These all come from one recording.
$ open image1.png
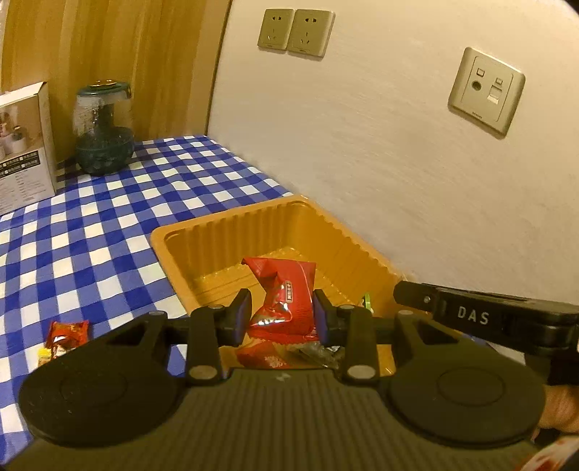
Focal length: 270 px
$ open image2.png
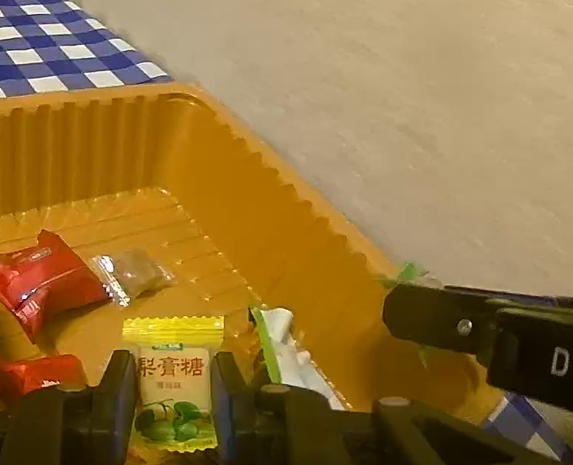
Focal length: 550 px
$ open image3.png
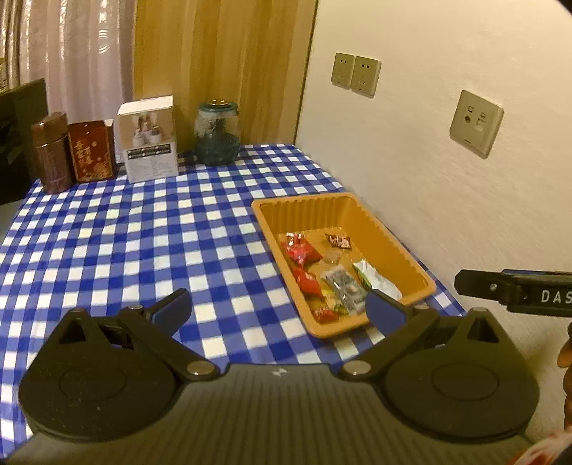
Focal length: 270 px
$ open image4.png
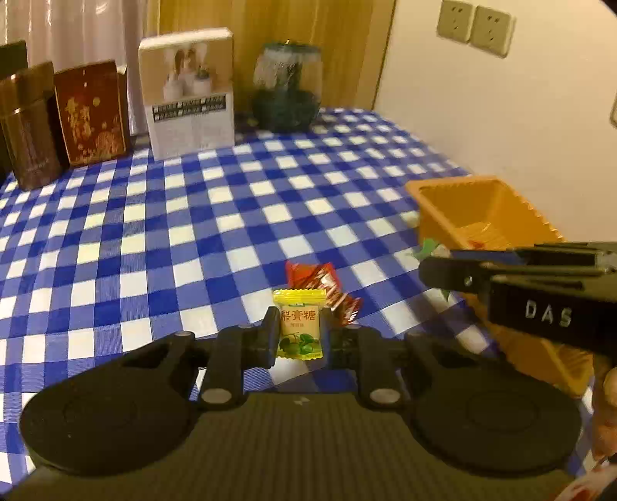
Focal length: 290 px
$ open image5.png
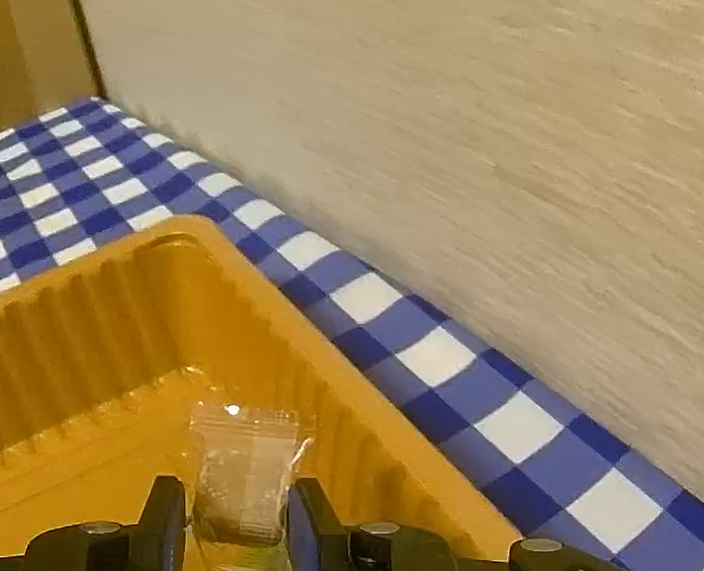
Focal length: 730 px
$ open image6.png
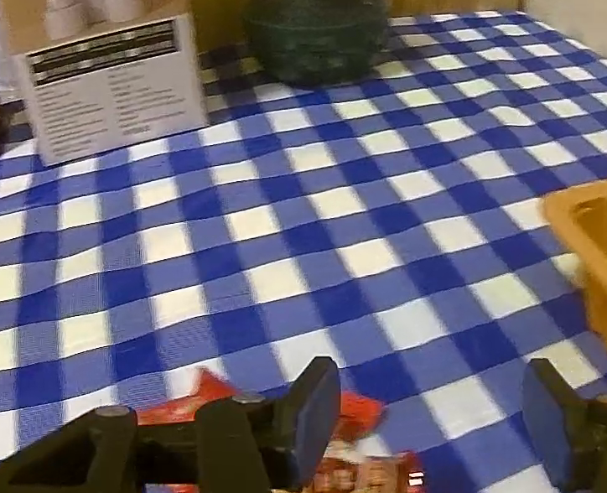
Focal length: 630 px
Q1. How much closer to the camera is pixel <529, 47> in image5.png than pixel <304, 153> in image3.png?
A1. 22.4 inches

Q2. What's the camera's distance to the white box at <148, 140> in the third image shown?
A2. approx. 21.4 inches

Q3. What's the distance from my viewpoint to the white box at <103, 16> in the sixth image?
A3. approx. 15.5 inches

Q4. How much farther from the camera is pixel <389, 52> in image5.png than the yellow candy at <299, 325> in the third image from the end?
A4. 6.6 inches

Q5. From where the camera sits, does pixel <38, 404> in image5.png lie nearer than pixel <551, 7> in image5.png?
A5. nope

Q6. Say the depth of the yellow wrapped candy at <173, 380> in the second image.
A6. approx. 5.7 inches

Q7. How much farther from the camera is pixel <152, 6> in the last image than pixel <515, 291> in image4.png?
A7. 12.6 inches

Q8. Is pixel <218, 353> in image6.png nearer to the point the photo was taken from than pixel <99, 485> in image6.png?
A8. nope

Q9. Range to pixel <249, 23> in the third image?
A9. approx. 22.6 inches

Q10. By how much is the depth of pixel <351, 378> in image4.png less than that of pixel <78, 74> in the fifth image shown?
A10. 18.7 inches

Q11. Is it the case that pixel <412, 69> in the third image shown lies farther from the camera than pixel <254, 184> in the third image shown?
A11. nope

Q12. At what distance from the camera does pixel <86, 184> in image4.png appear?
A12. approx. 13.1 inches

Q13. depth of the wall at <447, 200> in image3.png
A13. approx. 16.0 inches

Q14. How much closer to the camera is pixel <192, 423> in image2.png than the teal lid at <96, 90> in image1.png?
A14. 7.4 inches

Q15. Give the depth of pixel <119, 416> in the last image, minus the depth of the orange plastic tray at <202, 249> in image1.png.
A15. -7.4 inches

